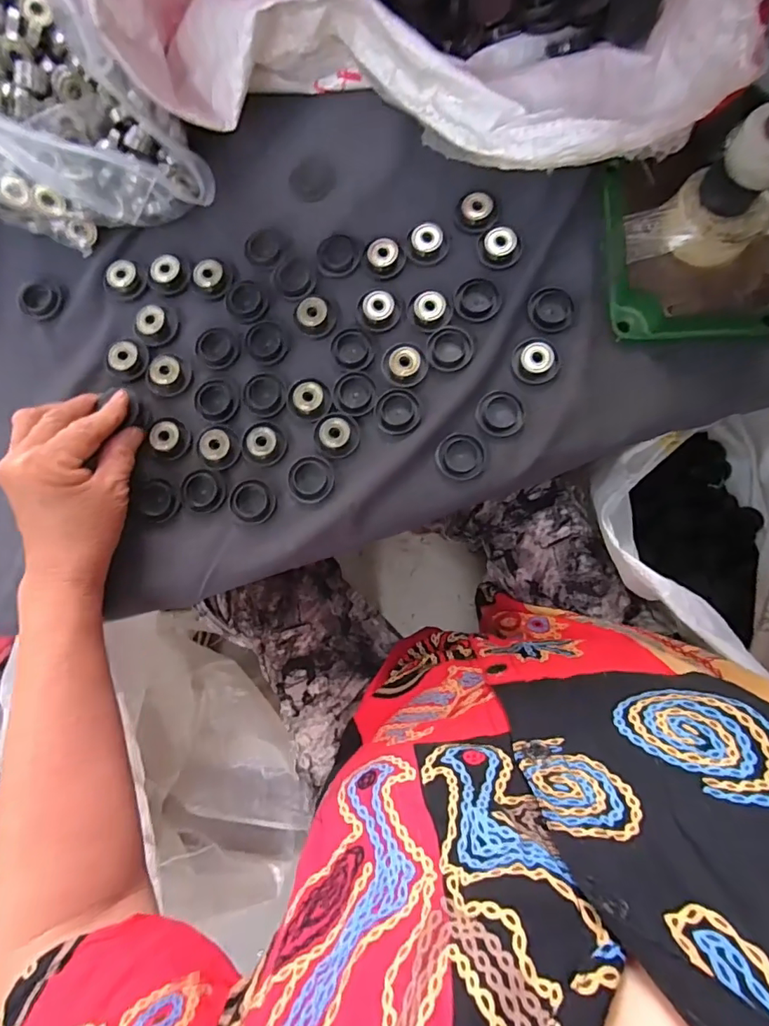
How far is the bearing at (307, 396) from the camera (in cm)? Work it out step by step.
Opposite edges: (308, 381), (308, 415)
True span ≈ 2.5 cm
Apparent span = 415 - 381 = 34 px
Focal length ≈ 510 px
Distance = focal length × true span / apparent span = 510 × 2.5 / 34 = 37.5 cm
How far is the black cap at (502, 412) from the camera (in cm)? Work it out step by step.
Opposite edges: (475, 415), (524, 415)
True span ≈ 3.5 cm
Apparent span = 524 - 475 = 49 px
Distance = focal length × true span / apparent span = 510 × 3.5 / 49 = 36.4 cm
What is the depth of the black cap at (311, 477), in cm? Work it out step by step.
Opposite edges: (311, 457), (311, 503)
True span ≈ 3.3 cm
Apparent span = 503 - 457 = 46 px
Distance = focal length × true span / apparent span = 510 × 3.3 / 46 = 36.6 cm
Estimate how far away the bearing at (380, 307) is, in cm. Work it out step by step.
Opposite edges: (361, 307), (395, 307)
True span ≈ 2.5 cm
Apparent span = 395 - 361 = 34 px
Distance = focal length × true span / apparent span = 510 × 2.5 / 34 = 37.5 cm
